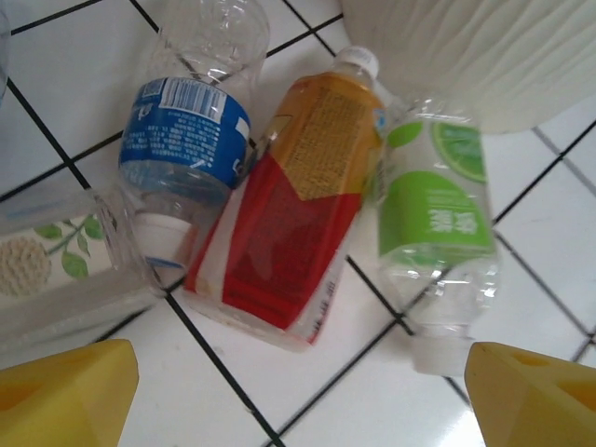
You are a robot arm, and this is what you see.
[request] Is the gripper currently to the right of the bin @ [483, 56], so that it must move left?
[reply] no
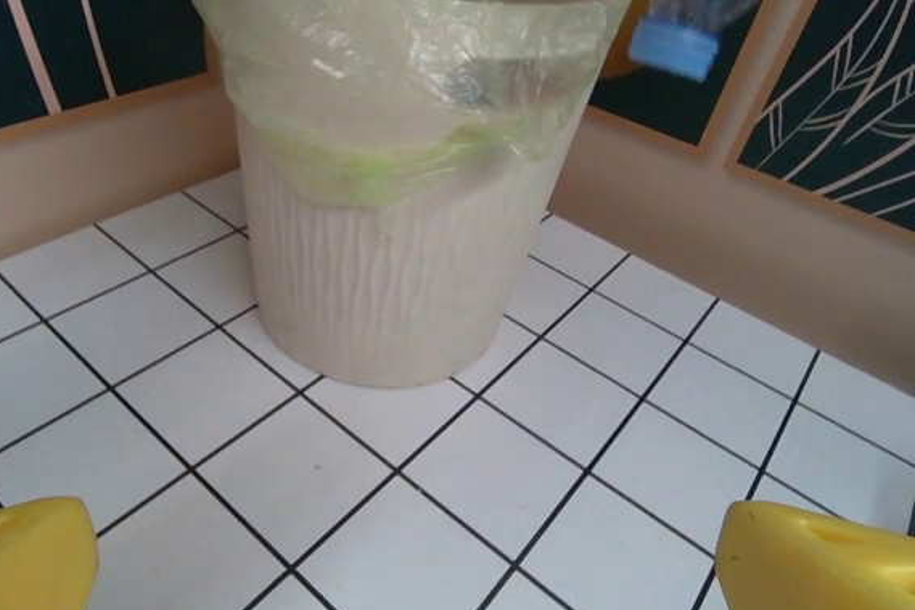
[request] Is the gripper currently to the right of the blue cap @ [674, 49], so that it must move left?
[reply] no
